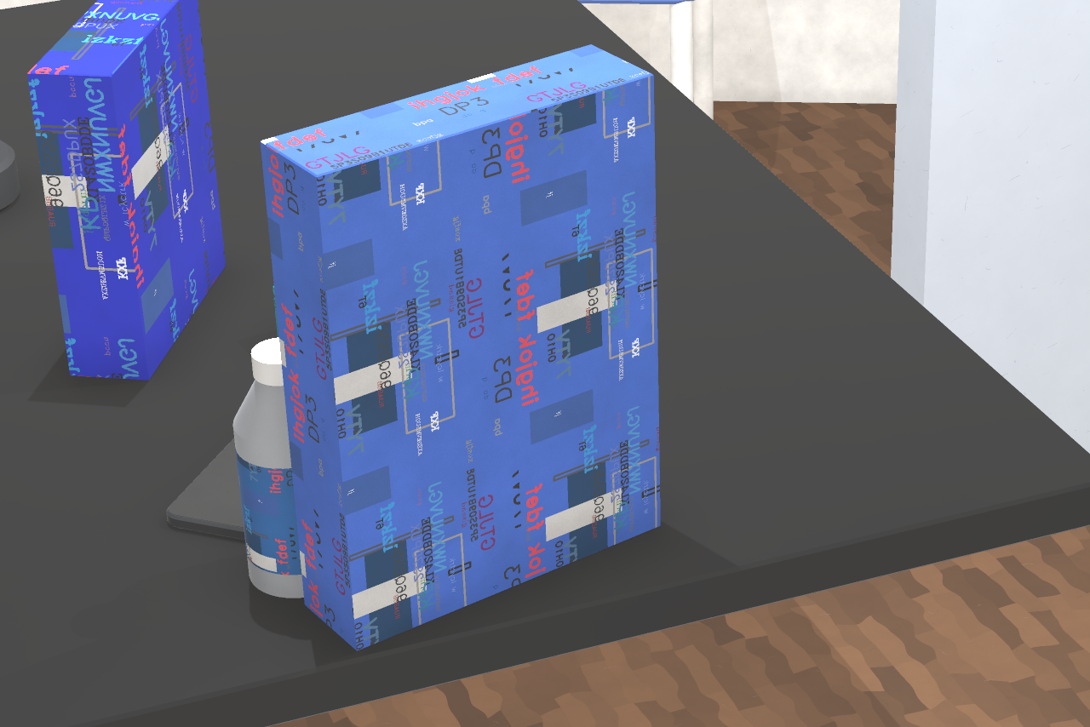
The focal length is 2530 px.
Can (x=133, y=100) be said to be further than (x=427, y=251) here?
Yes

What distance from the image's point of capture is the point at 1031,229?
268.1cm

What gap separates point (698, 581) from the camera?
1380mm

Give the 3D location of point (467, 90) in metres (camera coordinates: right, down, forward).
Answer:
(-0.039, -0.138, 1.284)

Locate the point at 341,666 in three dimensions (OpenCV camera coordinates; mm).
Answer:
(-106, 158, 1321)

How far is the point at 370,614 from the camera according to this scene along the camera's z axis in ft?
4.342

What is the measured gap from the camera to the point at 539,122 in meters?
1.263

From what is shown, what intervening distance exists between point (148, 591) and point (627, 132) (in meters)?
0.366

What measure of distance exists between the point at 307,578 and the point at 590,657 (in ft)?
4.289

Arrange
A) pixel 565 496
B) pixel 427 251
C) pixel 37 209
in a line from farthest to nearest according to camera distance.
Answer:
pixel 37 209, pixel 565 496, pixel 427 251

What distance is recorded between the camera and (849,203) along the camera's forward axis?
358.3 cm

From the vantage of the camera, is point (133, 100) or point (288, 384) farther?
point (133, 100)

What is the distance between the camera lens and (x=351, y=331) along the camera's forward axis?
1245 millimetres

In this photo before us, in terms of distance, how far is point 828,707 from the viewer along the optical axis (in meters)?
2.544

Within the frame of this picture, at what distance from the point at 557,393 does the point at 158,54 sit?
401mm

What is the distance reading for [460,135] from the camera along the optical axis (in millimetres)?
1238

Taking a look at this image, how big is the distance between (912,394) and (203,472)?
43.2cm

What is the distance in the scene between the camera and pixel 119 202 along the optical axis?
5.046ft

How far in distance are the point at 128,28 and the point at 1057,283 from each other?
1.419 m

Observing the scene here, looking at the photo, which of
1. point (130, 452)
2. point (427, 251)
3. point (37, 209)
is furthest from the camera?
point (37, 209)

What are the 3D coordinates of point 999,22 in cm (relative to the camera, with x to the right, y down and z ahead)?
(45.7, -34.3, 255.0)

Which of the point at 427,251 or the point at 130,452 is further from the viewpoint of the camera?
the point at 130,452

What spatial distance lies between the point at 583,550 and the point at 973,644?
51.89 inches
